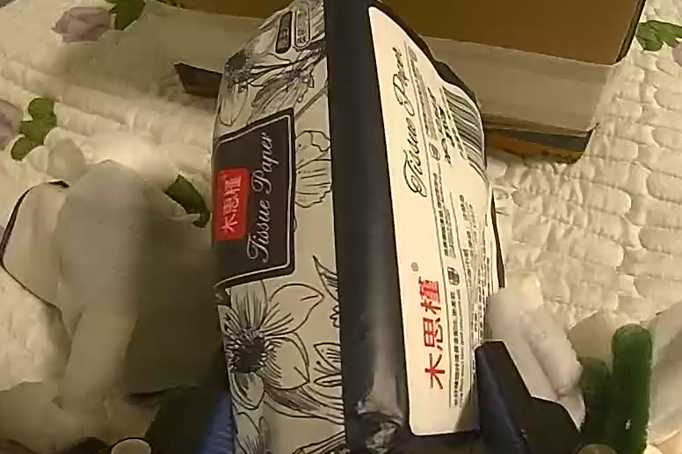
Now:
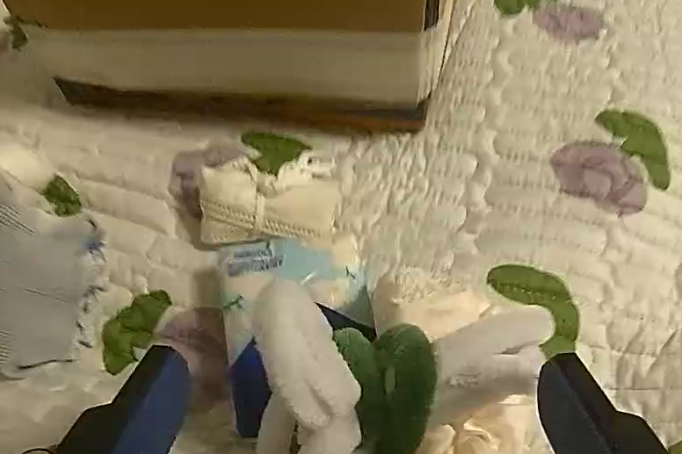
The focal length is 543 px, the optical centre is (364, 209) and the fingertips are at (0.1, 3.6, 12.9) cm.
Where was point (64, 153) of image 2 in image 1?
[187, 151]
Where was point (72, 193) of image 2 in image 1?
[198, 197]
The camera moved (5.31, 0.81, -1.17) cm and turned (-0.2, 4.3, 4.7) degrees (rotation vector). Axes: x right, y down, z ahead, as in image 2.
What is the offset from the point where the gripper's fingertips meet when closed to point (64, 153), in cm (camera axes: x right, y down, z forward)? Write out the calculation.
In image 1: (187, 151)
Lens distortion: too large to triangulate
Depth by eye ≈ 25.6 cm
Right of the camera ≈ -15.9 cm
Down from the camera ≈ -3.0 cm
From the fingertips = (right, down, depth) - fingertips = (-15.9, -3.0, 25.6) - (0.1, 3.6, 12.9) = (-16.0, -6.6, 12.7) cm
Between the fingers? no
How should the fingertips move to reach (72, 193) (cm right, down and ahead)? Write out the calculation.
In image 1: (198, 197)
Lens distortion: too large to triangulate
Depth by eye ≈ 24.5 cm
Right of the camera ≈ -14.7 cm
Down from the camera ≈ -0.8 cm
From the fingertips = (right, down, depth) - fingertips = (-14.7, -0.8, 24.5) - (0.1, 3.6, 12.9) = (-14.8, -4.4, 11.6) cm
Between the fingers? no
